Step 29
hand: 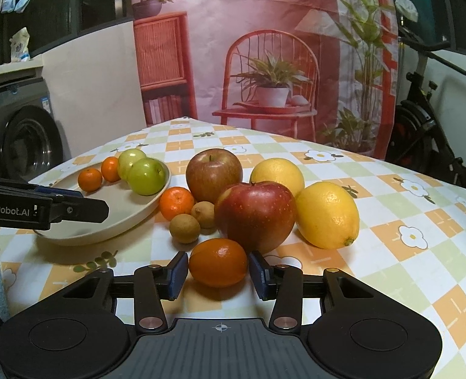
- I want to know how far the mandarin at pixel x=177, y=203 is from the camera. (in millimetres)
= 217
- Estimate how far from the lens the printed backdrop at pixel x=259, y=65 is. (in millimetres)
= 809
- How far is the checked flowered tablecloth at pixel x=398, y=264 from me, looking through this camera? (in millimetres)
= 162
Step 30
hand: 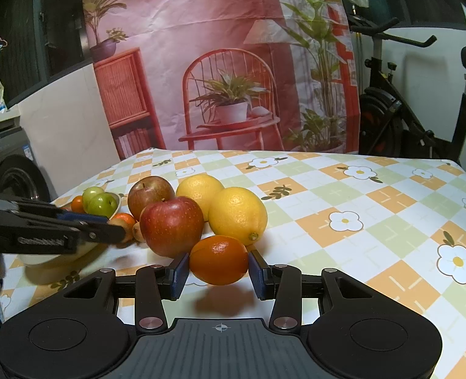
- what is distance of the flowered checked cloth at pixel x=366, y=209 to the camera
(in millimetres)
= 237
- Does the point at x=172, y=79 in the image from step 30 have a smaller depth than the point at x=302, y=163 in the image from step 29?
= no
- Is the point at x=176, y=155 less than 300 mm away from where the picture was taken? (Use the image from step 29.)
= no
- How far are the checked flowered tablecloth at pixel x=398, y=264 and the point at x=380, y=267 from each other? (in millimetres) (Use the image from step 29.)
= 22
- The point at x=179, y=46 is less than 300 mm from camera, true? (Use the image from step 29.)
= no
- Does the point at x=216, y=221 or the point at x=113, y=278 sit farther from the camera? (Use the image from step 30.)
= point at x=216, y=221
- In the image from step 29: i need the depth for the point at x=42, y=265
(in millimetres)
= 166
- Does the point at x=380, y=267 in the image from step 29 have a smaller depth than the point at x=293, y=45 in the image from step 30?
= yes
